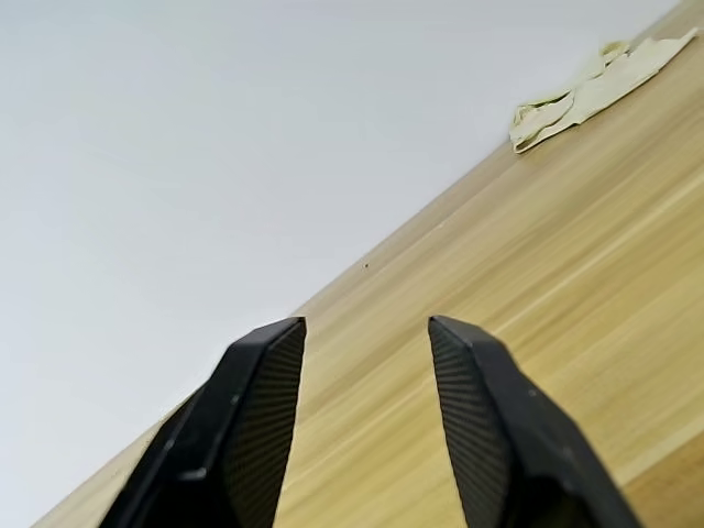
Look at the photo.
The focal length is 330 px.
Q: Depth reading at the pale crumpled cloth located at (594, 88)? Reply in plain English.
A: The picture puts the pale crumpled cloth located at (594, 88) at a depth of 45.1 cm.
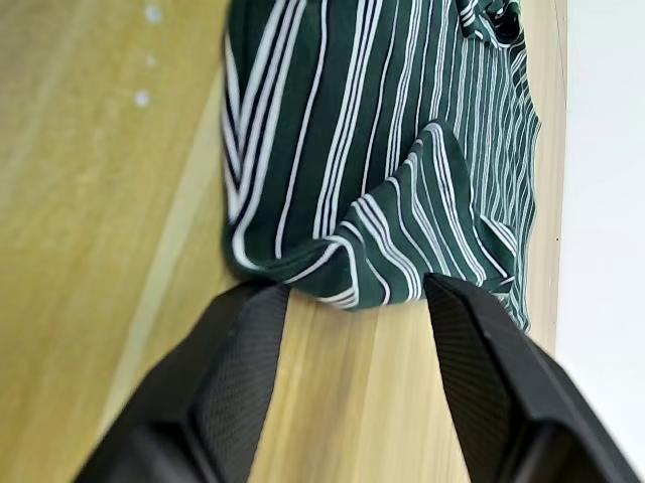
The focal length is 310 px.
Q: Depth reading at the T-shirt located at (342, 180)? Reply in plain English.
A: The picture puts the T-shirt located at (342, 180) at a depth of 12.3 cm.
